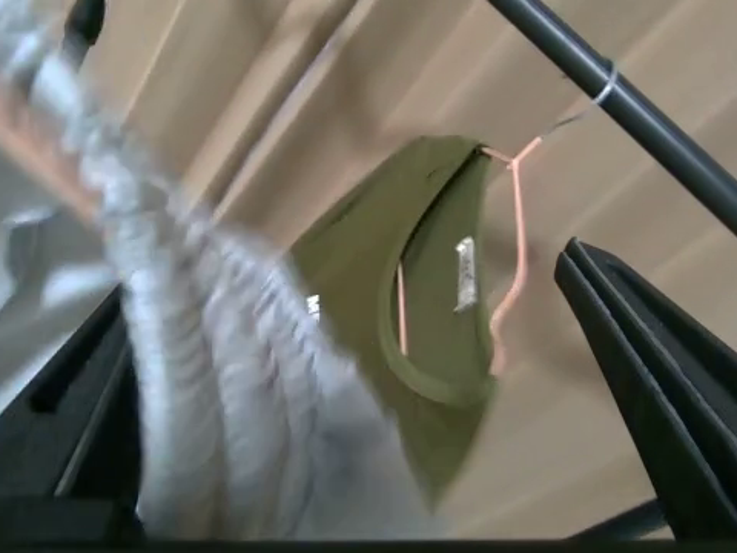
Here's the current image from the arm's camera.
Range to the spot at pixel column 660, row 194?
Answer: Roughly 22.0 in.
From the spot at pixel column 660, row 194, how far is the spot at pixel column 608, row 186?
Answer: Roughly 2.1 in.
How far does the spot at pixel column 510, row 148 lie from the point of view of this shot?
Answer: Roughly 23.6 in.
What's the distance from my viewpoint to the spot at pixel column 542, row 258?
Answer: Roughly 25.1 in.
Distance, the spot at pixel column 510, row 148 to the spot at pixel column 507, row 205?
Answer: Roughly 2.7 in.
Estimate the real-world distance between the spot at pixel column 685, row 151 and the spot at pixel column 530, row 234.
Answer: Roughly 12.9 in.
